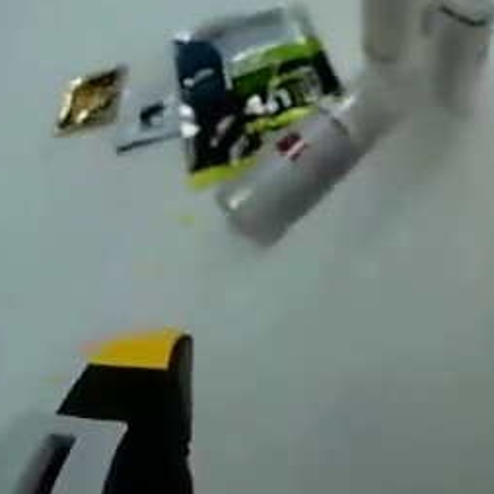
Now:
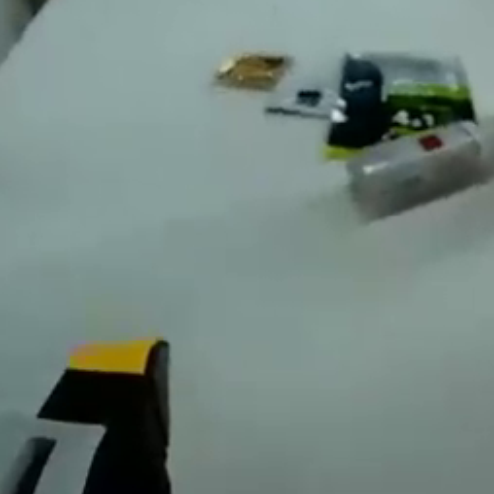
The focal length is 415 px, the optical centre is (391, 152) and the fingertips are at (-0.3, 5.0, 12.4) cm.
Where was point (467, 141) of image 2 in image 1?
[329, 124]
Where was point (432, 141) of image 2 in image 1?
[292, 139]
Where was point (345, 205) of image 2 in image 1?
[231, 239]
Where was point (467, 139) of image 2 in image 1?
[329, 121]
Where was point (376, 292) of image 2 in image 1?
[297, 325]
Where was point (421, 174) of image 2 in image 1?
[294, 184]
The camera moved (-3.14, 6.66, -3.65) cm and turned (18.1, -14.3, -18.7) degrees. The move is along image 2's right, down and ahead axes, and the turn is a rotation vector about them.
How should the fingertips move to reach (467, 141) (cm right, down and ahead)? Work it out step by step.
Match in image 1: (329, 124)
Lens distortion: small
Corrected for the turn = (329, 124) rotated by (-18.1, 14.3, 18.7) degrees = (423, 254)
Disparity in y = 254 − 141 = 113 px
Pixels from centre = 254 − 152 = 102 px
Depth = (focal length × move down − pixels from centre × move ahead) ÷ disparity = (415 × 6.66 − 102 × (-3.65)) ÷ 113 = (2763.9 − (-372.3)) ÷ 113 = 3136.2 ÷ 113 = 27.8 cm
Right of the camera = (x − centre x) × depth ÷ focal length = (467 − 391) × 27.8 ÷ 415 = 5.1 cm
Down from the camera = (y − centre y) × depth ÷ focal length = (141 − 152) × 27.8 ÷ 415 = -0.7 cm
From the fingertips = (right, down, depth) − fingertips = (5.1, -0.7, 27.8) − (-0.3, 5.0, 12.4) = (5.4, -5.7, 15.4) cm
Between the fingers? no
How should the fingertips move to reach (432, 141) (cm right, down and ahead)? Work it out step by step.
Match in image 1: (292, 139)
Lens distortion: small
Corrected for the turn = (292, 139) rotated by (-18.1, 14.3, 18.7) degrees = (383, 255)
Disparity in y = 255 − 141 = 114 px
Pixels from centre = 255 − 152 = 103 px
Depth = (focal length × move down − pixels from centre × move ahead) ÷ disparity = (415 × 6.66 − 103 × (-3.65)) ÷ 114 = (2763.9 − (-375.95)) ÷ 114 = 3139.85 ÷ 114 = 27.5 cm
Right of the camera = (x − centre x) × depth ÷ focal length = (432 − 391) × 27.5 ÷ 415 = 2.7 cm
Down from the camera = (y − centre y) × depth ÷ focal length = (141 − 152) × 27.5 ÷ 415 = -0.7 cm
From the fingertips = (right, down, depth) − fingertips = (2.7, -0.7, 27.5) − (-0.3, 5.0, 12.4) = (3.0, -5.7, 15.1) cm
Between the fingers? no
